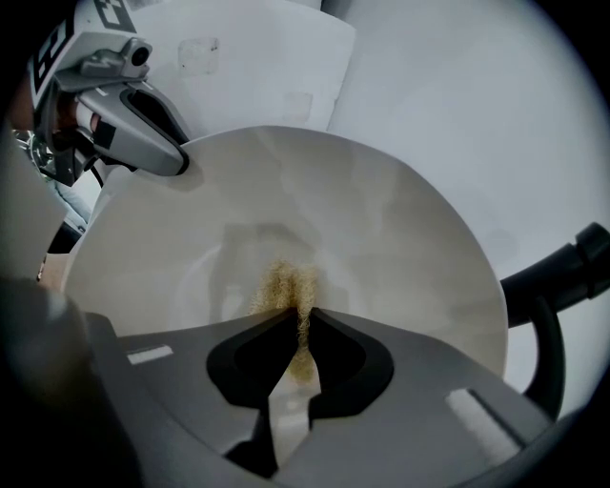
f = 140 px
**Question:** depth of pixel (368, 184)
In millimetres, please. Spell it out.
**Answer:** One hundred ten millimetres.

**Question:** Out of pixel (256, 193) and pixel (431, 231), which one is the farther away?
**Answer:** Pixel (256, 193).

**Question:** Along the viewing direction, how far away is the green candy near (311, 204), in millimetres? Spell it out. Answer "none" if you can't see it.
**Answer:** none

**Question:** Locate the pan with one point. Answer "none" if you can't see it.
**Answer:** (391, 230)

